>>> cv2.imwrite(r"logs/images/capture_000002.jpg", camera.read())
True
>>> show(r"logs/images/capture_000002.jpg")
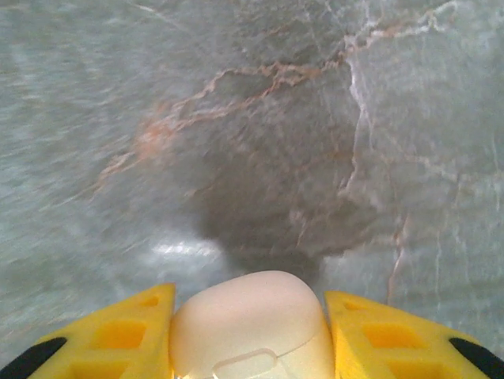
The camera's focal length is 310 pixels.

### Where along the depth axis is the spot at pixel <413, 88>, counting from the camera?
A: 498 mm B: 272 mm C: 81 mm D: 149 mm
C: 81 mm

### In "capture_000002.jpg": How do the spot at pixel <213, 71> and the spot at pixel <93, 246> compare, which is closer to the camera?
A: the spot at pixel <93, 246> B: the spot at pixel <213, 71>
B: the spot at pixel <213, 71>

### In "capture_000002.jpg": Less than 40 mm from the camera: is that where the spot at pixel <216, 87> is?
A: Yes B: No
B: No

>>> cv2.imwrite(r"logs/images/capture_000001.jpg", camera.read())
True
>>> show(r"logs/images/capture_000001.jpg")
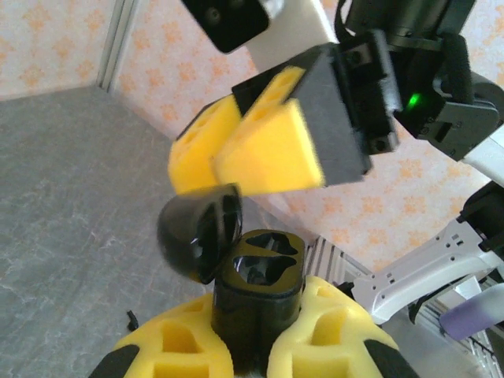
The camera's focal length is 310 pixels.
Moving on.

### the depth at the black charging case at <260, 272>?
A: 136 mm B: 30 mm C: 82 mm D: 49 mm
C: 82 mm

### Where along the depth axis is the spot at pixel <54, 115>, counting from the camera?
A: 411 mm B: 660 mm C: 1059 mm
B: 660 mm

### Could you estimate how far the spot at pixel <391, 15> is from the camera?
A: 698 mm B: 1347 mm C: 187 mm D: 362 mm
C: 187 mm

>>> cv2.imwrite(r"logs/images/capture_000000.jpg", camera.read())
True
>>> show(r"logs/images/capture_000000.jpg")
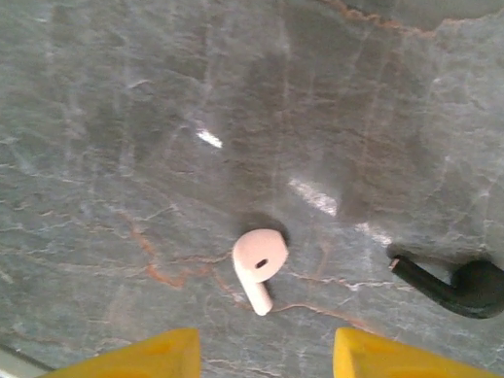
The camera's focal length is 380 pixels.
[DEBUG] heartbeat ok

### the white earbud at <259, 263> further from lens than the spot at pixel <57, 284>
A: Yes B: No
B: No

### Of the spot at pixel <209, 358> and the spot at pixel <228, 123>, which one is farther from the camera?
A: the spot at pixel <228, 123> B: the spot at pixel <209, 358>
B: the spot at pixel <209, 358>

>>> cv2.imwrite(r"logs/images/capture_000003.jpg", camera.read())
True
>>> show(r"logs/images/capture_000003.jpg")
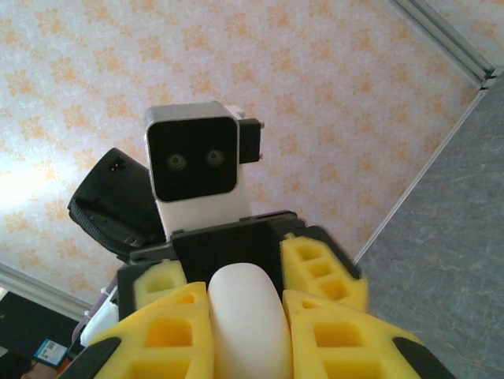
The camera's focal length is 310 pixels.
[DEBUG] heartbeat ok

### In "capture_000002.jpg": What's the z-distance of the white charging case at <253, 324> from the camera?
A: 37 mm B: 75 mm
B: 75 mm

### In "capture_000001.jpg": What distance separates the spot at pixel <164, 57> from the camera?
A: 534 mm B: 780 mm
B: 780 mm

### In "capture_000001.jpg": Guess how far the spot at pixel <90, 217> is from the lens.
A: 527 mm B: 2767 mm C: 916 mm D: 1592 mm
A: 527 mm

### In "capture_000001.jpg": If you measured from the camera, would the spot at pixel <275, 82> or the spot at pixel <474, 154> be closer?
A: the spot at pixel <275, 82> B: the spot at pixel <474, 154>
A: the spot at pixel <275, 82>

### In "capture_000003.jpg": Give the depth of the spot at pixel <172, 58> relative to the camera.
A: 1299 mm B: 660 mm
B: 660 mm

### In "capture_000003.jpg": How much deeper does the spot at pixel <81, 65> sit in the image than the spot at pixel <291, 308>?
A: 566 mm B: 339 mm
A: 566 mm

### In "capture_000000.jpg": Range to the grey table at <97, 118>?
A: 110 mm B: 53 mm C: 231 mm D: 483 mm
A: 110 mm

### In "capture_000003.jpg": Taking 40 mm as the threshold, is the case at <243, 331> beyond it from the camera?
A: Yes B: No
A: Yes

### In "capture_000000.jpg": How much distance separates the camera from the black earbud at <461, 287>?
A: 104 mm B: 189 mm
A: 104 mm

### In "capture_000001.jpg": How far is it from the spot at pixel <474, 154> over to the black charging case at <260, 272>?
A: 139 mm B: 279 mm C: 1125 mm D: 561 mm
B: 279 mm

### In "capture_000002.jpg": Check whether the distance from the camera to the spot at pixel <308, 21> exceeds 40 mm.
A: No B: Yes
B: Yes

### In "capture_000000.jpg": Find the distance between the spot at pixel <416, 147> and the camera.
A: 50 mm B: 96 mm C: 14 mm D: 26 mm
B: 96 mm

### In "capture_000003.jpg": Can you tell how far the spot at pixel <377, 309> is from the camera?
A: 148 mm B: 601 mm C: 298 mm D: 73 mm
B: 601 mm

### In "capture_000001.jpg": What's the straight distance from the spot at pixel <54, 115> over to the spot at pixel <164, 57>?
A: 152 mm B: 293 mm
B: 293 mm

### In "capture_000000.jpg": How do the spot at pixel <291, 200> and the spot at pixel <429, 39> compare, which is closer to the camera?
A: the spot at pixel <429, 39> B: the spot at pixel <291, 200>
A: the spot at pixel <429, 39>

